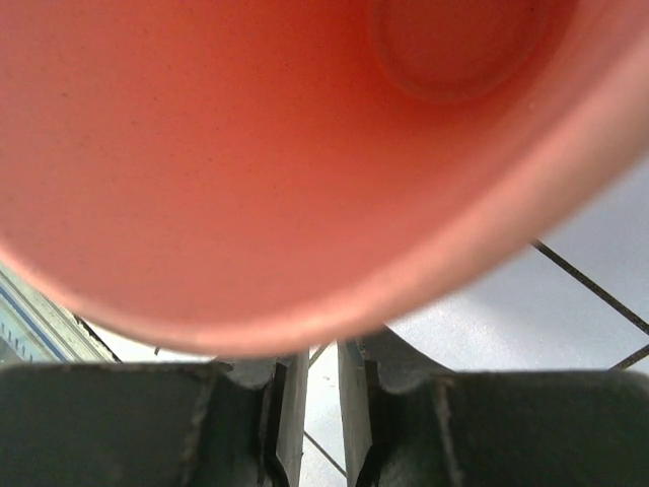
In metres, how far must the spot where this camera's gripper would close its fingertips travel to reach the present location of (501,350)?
0.075

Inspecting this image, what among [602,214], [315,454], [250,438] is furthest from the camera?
[315,454]

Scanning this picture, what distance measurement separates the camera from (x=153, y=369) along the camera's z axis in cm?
3.5

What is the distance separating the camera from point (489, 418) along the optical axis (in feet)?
0.103

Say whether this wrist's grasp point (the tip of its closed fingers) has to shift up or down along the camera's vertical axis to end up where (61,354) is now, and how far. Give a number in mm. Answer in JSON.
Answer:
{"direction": "down", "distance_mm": 81}

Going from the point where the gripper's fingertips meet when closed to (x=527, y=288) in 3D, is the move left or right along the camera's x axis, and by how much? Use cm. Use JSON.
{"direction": "right", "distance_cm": 7.4}

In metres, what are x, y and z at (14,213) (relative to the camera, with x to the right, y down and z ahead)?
(-0.036, -0.003, 0.045)

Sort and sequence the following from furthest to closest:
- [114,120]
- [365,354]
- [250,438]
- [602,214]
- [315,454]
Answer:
[315,454] → [602,214] → [365,354] → [114,120] → [250,438]

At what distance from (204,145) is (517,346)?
0.138m

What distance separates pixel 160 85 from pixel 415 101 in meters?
0.090

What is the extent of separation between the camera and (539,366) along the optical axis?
5.89 inches

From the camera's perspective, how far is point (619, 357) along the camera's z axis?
0.136 m

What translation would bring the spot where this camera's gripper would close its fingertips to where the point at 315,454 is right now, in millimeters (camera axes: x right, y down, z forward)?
(-5, 102, 74)

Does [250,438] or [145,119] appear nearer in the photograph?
[250,438]

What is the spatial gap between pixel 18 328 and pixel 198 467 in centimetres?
44.3

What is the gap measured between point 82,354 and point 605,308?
1.192 ft

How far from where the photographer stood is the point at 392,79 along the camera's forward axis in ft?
0.445

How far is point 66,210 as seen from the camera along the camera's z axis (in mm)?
48

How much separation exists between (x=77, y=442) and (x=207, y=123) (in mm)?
54

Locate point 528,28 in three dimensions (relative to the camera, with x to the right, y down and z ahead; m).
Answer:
(0.062, -0.066, 0.120)

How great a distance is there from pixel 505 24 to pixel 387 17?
0.124 feet

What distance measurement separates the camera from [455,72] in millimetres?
132

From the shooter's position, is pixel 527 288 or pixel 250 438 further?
pixel 527 288

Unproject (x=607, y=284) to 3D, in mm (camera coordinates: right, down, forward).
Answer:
(93, 14, 130)

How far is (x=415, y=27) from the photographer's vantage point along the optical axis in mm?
132

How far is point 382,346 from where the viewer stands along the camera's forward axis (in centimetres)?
8.6

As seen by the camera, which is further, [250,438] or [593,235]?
[593,235]
